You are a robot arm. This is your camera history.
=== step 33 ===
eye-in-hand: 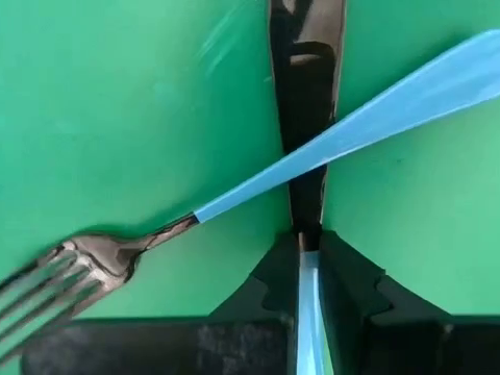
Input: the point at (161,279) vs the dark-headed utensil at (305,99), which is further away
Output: the point at (161,279)
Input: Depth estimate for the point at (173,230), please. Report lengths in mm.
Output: roughly 106 millimeters
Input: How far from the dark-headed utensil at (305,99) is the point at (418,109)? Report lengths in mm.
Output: roughly 33 millimeters
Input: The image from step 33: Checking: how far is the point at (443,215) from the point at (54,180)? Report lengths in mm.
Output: roughly 123 millimeters
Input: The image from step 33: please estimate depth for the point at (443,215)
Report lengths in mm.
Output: roughly 112 millimeters
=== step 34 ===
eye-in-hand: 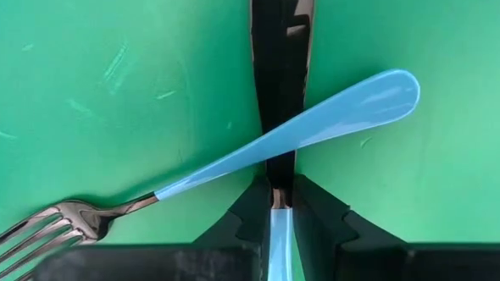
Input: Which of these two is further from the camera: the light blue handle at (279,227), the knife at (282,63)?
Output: the light blue handle
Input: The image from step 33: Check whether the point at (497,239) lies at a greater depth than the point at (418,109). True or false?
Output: true
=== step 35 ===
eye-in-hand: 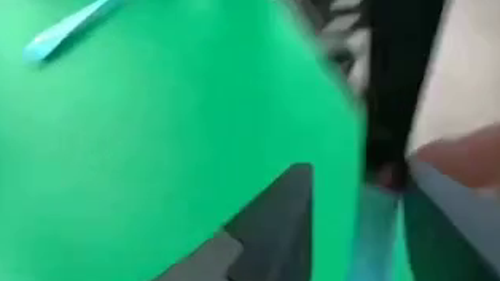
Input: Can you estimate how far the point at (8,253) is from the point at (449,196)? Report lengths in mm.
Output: roughly 305 millimeters
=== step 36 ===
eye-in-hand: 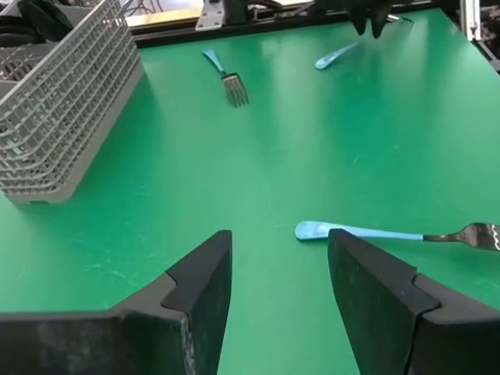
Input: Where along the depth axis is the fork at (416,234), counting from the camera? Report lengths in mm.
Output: roughly 292 millimeters
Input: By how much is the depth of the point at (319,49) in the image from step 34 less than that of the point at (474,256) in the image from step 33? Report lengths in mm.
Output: 43 millimeters
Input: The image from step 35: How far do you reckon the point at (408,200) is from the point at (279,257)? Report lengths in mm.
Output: roughly 42 millimeters
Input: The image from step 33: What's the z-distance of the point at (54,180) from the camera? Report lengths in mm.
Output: roughly 99 millimeters
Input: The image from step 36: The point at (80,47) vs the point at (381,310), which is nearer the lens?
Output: the point at (381,310)
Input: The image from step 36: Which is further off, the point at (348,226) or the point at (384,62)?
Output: the point at (384,62)
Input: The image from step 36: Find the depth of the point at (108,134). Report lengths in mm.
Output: roughly 481 millimeters
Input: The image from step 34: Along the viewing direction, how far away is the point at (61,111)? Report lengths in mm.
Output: roughly 82 millimeters
